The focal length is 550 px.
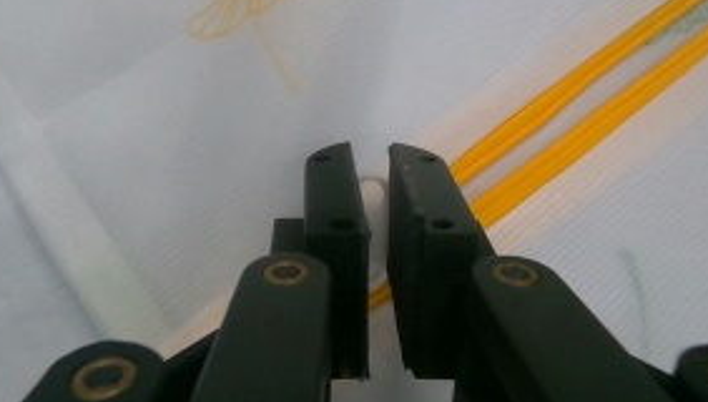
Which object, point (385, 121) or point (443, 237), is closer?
point (443, 237)

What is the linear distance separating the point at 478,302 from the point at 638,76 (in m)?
0.096

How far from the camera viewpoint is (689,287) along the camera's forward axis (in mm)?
118

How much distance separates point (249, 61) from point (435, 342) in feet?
0.261

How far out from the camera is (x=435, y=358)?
0.075 m

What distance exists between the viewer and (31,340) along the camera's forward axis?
10.4cm

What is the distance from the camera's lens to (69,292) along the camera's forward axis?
0.107 m

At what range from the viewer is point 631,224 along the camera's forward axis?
0.395 feet

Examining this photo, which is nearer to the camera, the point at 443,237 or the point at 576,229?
the point at 443,237

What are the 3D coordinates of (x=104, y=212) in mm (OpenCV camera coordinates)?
(-52, 2, 112)

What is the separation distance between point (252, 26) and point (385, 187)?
0.166 feet

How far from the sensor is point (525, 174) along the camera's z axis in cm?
12.2

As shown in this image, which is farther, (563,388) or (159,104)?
(159,104)

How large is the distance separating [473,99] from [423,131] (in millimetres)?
15

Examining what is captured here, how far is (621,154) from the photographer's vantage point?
0.125m

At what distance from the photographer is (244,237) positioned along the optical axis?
11.3 centimetres

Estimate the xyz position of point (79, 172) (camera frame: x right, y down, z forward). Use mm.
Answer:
(-59, -6, 114)

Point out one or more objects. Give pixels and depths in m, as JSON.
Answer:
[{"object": "zipper", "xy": [606, 61], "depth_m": 0.131}]
